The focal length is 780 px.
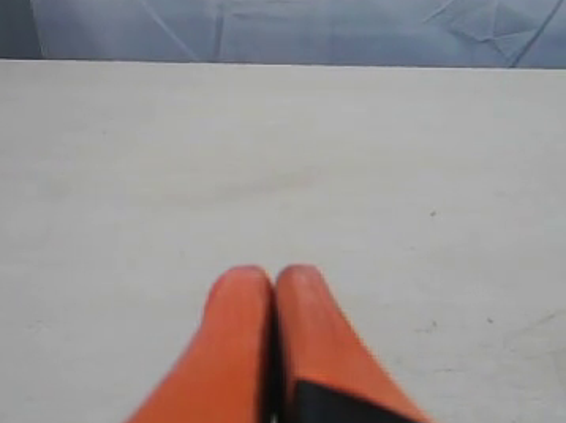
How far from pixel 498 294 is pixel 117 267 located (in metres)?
0.208

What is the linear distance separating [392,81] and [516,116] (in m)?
0.107

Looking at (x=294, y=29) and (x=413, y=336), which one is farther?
(x=294, y=29)

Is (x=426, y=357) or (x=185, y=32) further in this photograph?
(x=185, y=32)

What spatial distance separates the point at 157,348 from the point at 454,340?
0.478 feet

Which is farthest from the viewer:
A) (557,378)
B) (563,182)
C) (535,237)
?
(563,182)

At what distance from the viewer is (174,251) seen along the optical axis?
45.3cm

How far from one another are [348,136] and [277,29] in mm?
205

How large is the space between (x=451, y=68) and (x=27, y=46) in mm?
421

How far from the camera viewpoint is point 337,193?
1.657 ft

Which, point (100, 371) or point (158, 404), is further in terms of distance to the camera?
point (100, 371)

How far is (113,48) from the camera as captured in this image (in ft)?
2.499

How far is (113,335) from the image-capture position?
15.63 inches

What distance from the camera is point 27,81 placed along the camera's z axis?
25.47 inches

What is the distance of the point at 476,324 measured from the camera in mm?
405

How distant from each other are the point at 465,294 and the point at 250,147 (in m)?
0.197

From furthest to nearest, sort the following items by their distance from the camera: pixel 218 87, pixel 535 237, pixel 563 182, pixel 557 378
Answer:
1. pixel 218 87
2. pixel 563 182
3. pixel 535 237
4. pixel 557 378

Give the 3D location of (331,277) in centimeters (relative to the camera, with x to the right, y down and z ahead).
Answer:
(2.6, 3.5, 43.4)

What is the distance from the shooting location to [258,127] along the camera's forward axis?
581 millimetres

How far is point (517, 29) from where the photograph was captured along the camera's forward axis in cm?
71.1

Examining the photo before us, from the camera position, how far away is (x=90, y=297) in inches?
16.54

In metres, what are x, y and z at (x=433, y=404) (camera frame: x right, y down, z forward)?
(0.067, 0.085, 0.362)

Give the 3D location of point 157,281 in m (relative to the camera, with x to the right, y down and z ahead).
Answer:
(-0.069, 0.038, 0.431)
